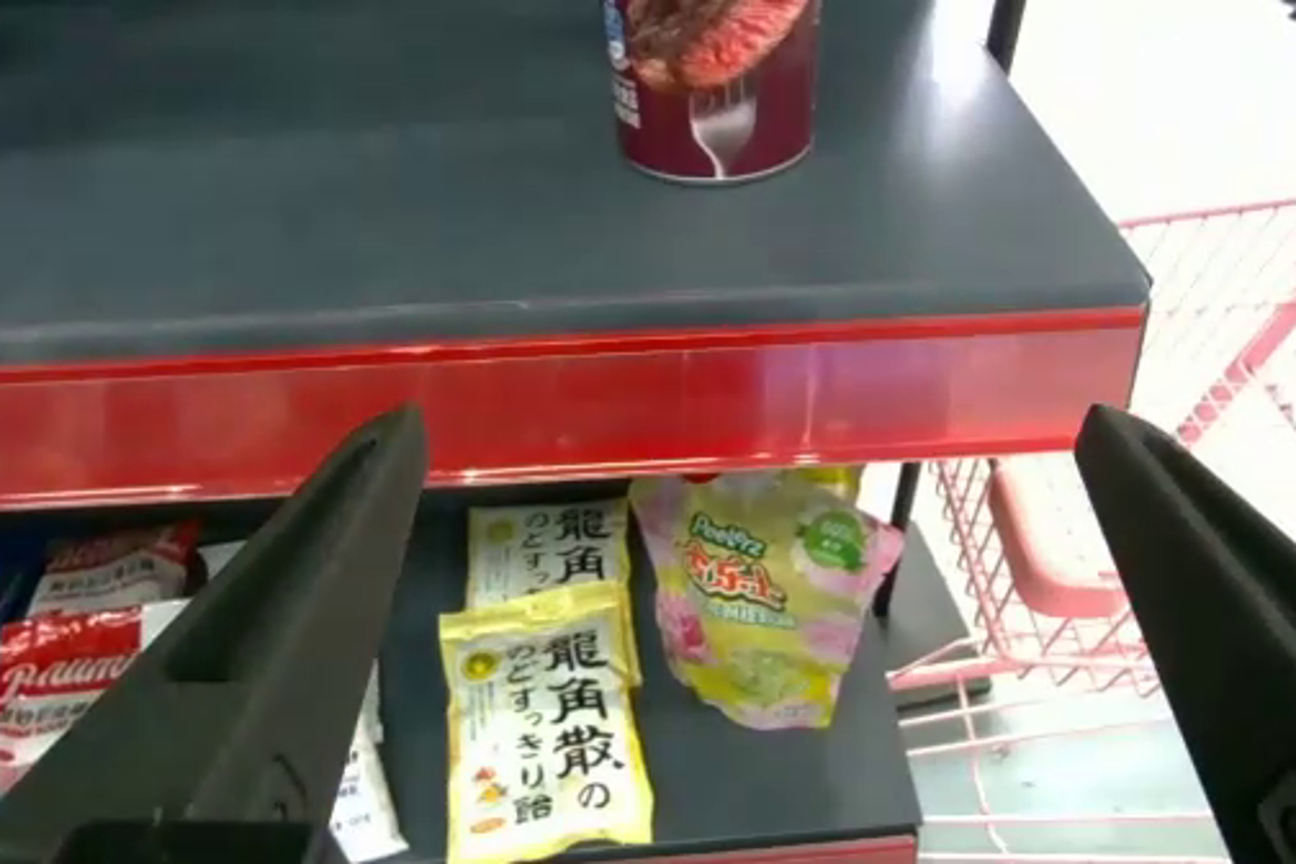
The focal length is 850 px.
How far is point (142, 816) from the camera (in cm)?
6.4
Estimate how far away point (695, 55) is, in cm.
23.7
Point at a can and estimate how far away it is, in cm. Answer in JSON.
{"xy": [713, 60], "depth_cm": 23.7}
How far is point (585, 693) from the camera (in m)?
0.48
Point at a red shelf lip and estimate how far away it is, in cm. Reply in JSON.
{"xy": [3, 441], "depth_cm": 22.0}
